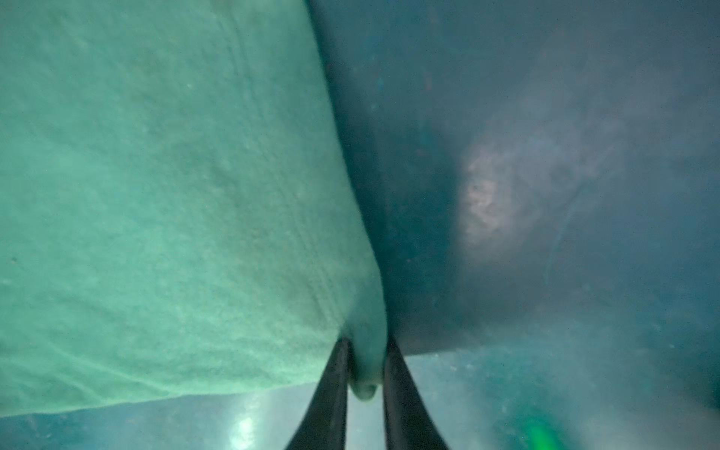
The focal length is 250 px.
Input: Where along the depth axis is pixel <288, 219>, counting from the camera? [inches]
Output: 2.9 inches
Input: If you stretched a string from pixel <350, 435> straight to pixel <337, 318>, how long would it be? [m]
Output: 0.071 metres
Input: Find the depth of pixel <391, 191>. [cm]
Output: 6.8 centimetres
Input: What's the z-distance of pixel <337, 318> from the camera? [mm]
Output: 85 millimetres
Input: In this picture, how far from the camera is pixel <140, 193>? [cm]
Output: 7.1 centimetres
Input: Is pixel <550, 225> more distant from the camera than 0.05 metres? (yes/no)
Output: yes
